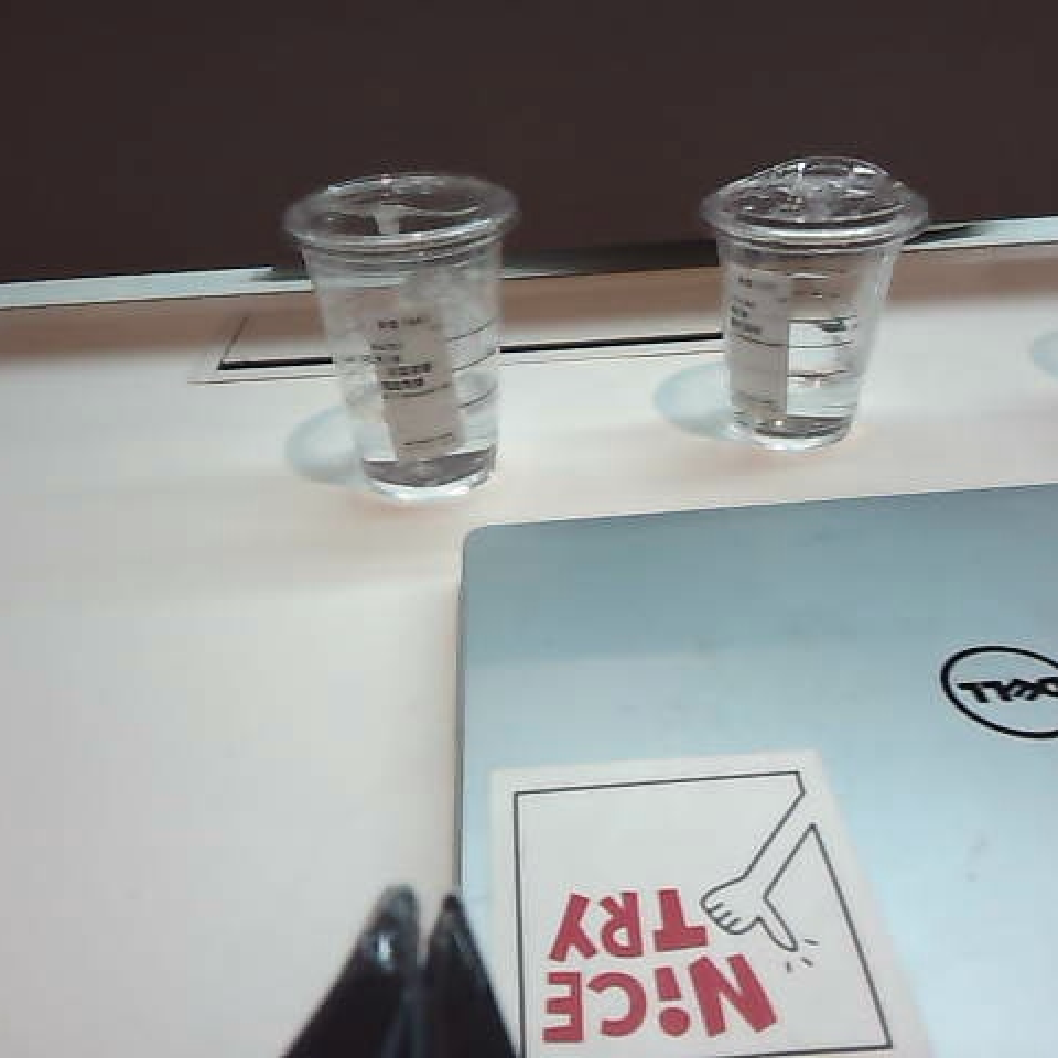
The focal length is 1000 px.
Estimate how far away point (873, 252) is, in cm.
41.4
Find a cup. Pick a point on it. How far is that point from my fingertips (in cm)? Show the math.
Where the fingertips would meet: at (425, 932), depth ≈ 9.5 cm
Cup: at (400, 247), depth ≈ 38.3 cm
Forward = object depth - fingertip depth = 38.3 - 9.5 = 28.8 cm
Right of the fingertips ≈ -3.8 cm
Down from the fingertips ≈ -14.7 cm
Straight-line distance = √(forward² + right² + down²) = √(28.8² + (-3.8)² + (-14.7)²) = 32.6 cm
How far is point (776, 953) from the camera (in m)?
0.229
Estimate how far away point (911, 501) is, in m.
0.386
